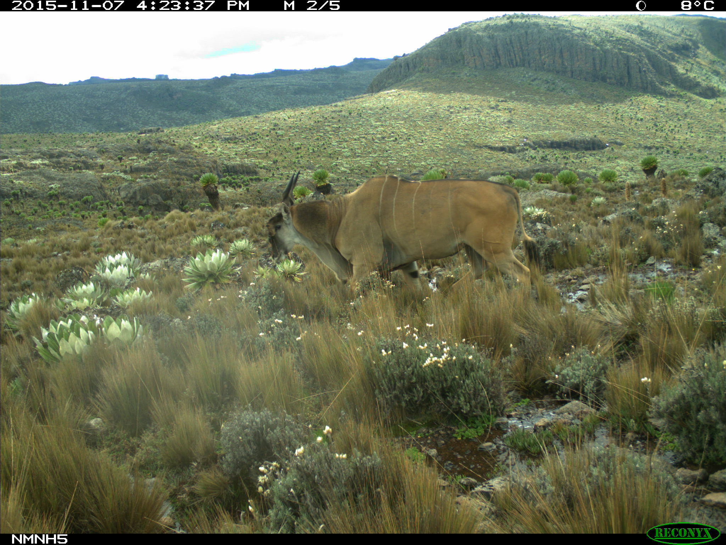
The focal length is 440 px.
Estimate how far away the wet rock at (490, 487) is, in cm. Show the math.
Edges: (474, 494), (507, 477)
True size: about 18.5 cm
Size in pixels = sqrt((507 - 474)^2 + (494 - 477)^2) = 37 px
Depth = focal length * true size / size in pixels = 440 * 18.5 / 37 = 220.0 cm
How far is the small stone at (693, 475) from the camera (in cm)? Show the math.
Edges: (674, 475), (708, 477)
True size: about 16.8 cm
Size in pixels = sqrt((708 - 674)^2 + (477 - 475)^2) = 34 px
Depth = focal length * true size / size in pixels = 440 * 16.8 / 34 = 217.4 cm
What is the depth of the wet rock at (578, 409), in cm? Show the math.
Edges: (560, 407), (594, 414)
True size: about 23.4 cm
Size in pixels = sqrt((594 - 560)^2 + (414 - 407)^2) = 35 px
Depth = focal length * true size / size in pixels = 440 * 23.4 / 35 = 294.2 cm
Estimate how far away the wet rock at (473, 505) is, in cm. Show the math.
Edges: (457, 495), (493, 513)
True size: about 18.3 cm
Size in pixels = sqrt((493 - 457)^2 + (513 - 495)^2) = 40 px
Depth = focal length * true size / size in pixels = 440 * 18.3 / 40 = 201.3 cm
